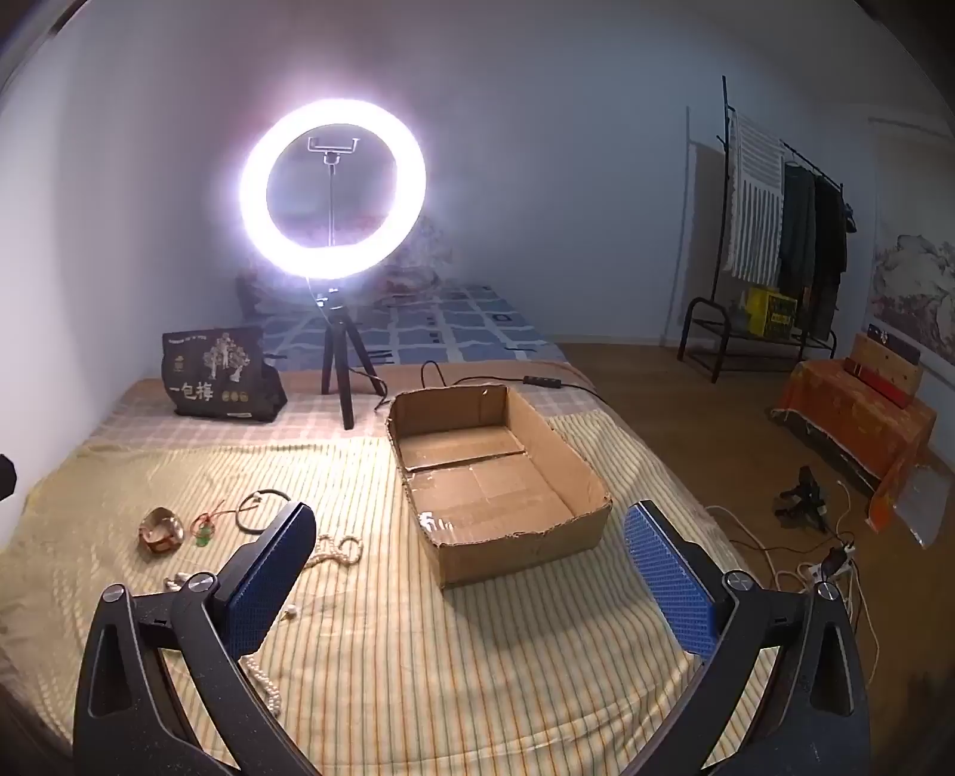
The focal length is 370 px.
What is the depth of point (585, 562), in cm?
30.9
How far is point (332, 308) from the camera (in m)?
0.504
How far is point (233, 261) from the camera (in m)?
1.030
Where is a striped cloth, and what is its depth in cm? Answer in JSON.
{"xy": [555, 667], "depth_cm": 21.7}
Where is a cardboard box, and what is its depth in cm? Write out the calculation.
Position in the image: (502, 496)
Edge pixels: (408, 498), (570, 447)
Size in pixels = √((570 − 408)² + (498 − 447)²) = 170 px
Actual size ≈ 18.3 cm
Distance = focal length × actual size / size in pixels = 370 × 18.3 / 170 = 39.8 cm
